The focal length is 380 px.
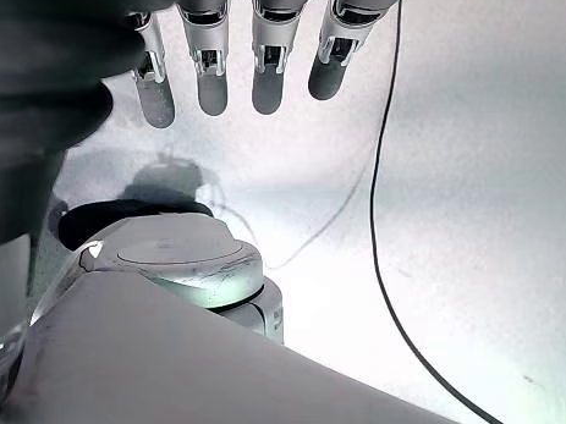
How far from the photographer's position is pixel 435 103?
24.24 inches

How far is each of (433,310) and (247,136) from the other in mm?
401

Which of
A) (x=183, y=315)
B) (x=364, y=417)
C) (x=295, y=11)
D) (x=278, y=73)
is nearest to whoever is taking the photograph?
(x=364, y=417)

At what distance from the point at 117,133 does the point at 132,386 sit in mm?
504

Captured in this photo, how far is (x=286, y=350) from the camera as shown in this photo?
0.106 m

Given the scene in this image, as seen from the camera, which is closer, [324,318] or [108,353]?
[108,353]

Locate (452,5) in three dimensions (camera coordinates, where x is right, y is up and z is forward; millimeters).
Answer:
(257, 317, 616)

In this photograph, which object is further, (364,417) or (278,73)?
(278,73)

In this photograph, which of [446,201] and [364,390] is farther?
[446,201]

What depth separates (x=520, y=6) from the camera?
64.6 centimetres

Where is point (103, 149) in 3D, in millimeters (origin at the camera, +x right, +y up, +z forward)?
(-254, 88, 512)

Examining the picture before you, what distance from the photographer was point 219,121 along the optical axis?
1.826 feet

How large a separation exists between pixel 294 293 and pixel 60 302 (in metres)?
0.487

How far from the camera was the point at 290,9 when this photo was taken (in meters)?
0.136

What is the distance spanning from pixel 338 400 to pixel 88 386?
55 mm

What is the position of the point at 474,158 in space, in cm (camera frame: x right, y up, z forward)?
(29.2, 8.4, 63.3)

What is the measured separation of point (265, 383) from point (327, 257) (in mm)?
522

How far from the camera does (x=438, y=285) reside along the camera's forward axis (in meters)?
0.645

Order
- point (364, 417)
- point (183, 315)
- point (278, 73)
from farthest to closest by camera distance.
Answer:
point (278, 73)
point (183, 315)
point (364, 417)

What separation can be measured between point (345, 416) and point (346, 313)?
0.555m

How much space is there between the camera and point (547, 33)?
2.169ft

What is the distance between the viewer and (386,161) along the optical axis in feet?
1.986

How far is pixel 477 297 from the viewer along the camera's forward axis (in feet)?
2.168
